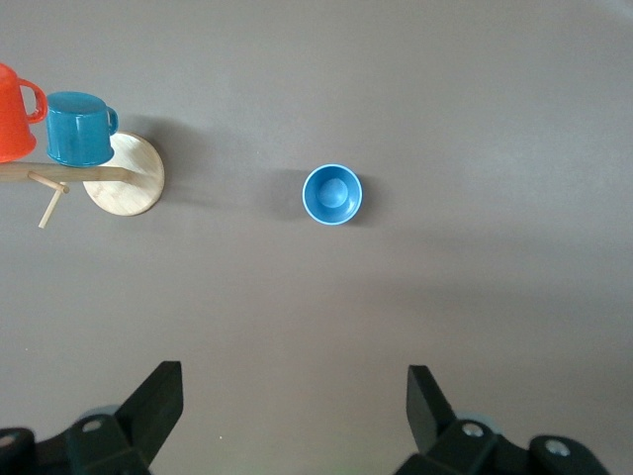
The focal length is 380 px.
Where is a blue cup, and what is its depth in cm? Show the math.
Location: (82, 124)
Edges: (82, 92), (82, 166)
Span in the image = 166 − 92 = 74 px
Real span ≈ 9.1 cm
Distance from the camera = focal length × real span ÷ span in the image = 380 × 9.1 ÷ 74 = 46.7 cm
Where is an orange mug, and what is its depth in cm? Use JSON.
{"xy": [18, 142], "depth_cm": 35.1}
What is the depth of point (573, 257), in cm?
60.9
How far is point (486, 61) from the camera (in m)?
0.567
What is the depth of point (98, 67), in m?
0.590
